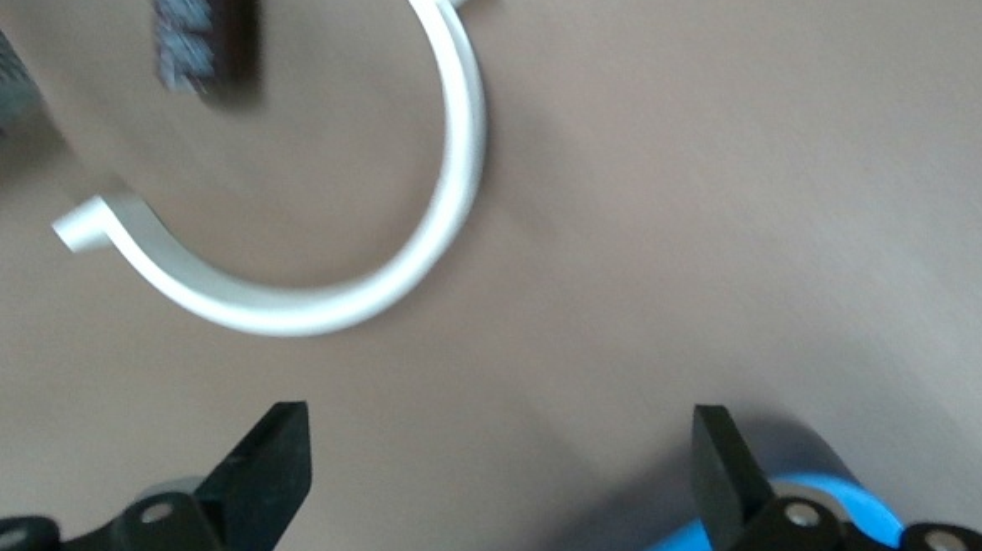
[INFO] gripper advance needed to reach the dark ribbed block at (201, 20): 7.6 centimetres
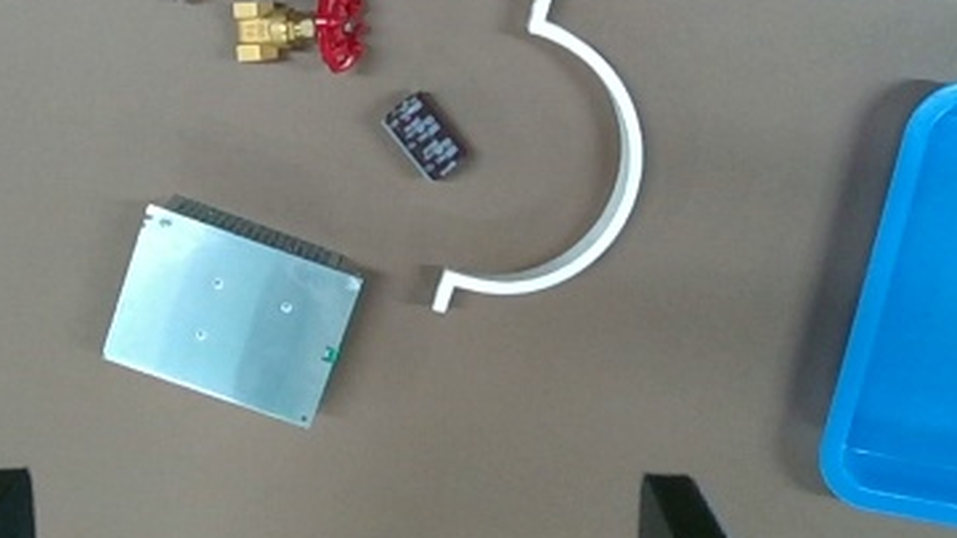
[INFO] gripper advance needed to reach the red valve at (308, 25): 42.5 centimetres
